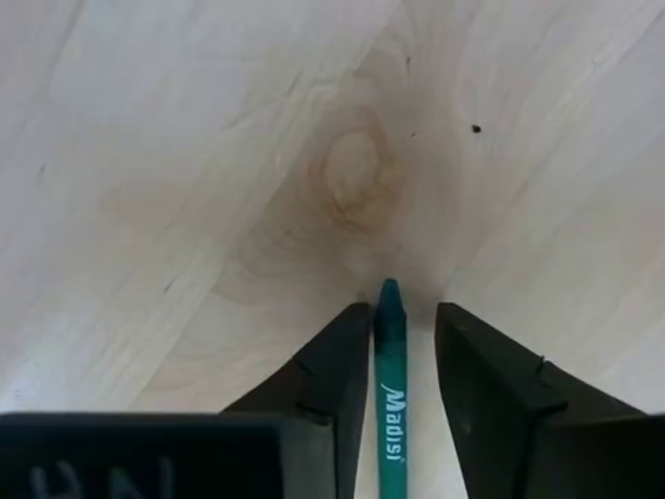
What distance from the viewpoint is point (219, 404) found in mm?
115

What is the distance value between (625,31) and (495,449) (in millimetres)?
88

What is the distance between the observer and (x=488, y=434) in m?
0.07

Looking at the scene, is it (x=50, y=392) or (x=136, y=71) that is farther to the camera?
(x=50, y=392)

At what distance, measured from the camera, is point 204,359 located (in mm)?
110

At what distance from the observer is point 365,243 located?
0.10m

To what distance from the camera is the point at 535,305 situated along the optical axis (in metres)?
0.11

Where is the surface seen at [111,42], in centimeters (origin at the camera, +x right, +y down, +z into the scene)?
(-4.2, -3.9, 8.7)

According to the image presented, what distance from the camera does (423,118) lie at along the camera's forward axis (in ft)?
0.31

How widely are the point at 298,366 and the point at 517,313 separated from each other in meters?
0.07

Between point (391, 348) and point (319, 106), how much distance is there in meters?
0.06

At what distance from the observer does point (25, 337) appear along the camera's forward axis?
0.346 ft

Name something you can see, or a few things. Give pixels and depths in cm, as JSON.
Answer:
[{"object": "dark green crayon", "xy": [392, 374], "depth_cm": 11.0}]

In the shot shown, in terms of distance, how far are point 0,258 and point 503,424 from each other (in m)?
0.10

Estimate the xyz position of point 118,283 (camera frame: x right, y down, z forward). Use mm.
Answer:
(-48, 8, 103)

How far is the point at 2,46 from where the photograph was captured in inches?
3.40
